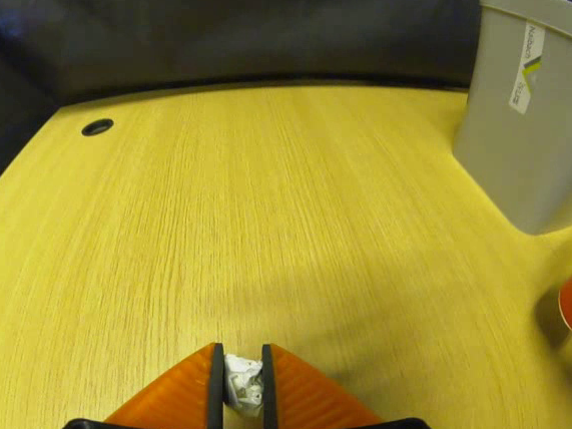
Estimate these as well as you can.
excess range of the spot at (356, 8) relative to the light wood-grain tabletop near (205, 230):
126 mm.
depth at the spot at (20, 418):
117 mm.
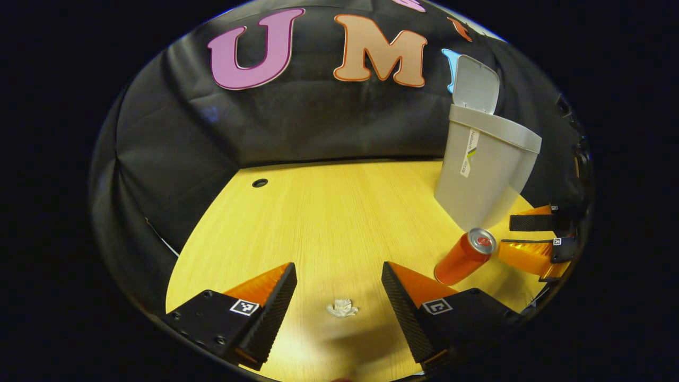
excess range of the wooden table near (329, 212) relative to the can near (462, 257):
202 mm.
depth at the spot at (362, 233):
304 mm.
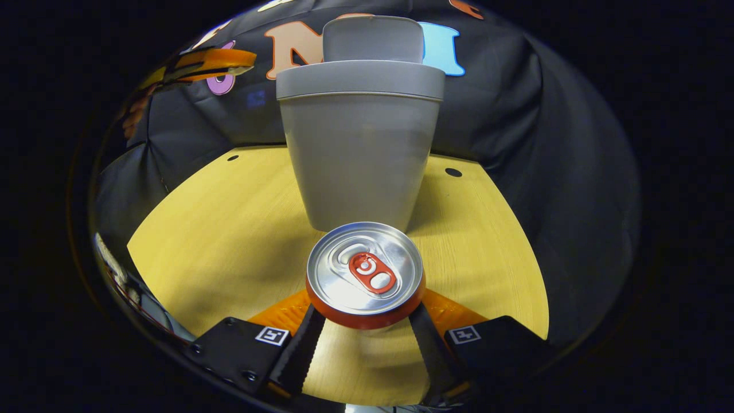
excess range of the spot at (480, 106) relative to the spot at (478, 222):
60 mm.
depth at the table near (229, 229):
312 mm.
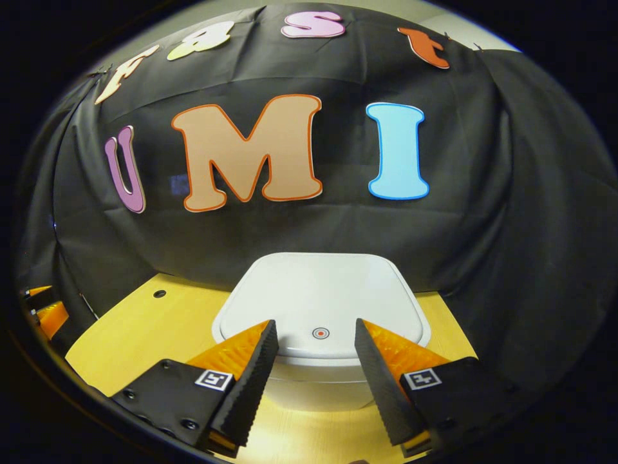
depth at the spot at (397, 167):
448 mm.
